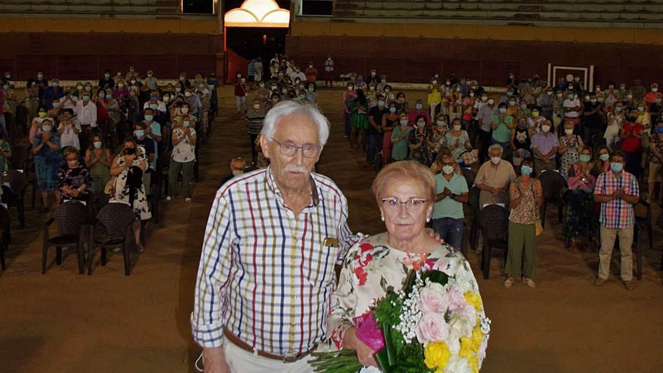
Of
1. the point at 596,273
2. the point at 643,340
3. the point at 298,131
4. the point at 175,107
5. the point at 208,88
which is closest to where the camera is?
the point at 298,131

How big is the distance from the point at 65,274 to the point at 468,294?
32.5 feet

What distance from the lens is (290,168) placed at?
4.47m

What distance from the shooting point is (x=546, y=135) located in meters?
17.6

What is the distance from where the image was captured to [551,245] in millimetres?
14906

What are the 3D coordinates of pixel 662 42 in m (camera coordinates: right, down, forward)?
(15.95, -6.96, 41.94)

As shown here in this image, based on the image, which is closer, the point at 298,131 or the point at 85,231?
the point at 298,131

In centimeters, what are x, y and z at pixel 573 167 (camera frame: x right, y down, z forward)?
(406, -32, 1460)

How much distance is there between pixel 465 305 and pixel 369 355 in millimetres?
529

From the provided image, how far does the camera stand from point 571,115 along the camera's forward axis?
903 inches

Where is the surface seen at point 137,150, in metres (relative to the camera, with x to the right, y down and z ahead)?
(-3.22, -0.60, 14.47)

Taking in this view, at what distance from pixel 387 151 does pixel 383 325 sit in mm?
15690

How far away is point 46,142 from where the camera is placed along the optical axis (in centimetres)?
1677

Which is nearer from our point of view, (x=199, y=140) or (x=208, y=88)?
(x=199, y=140)

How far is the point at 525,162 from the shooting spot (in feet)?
41.3

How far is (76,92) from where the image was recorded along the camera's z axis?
84.8ft

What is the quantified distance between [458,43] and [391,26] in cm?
373

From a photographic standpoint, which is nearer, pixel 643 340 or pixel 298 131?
pixel 298 131

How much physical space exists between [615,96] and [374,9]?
2220cm

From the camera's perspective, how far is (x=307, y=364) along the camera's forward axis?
4.62 meters

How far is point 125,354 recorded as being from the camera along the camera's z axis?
9.76 metres

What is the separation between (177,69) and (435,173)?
1356 inches

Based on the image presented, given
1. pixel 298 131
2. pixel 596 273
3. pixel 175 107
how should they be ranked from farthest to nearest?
pixel 175 107 → pixel 596 273 → pixel 298 131
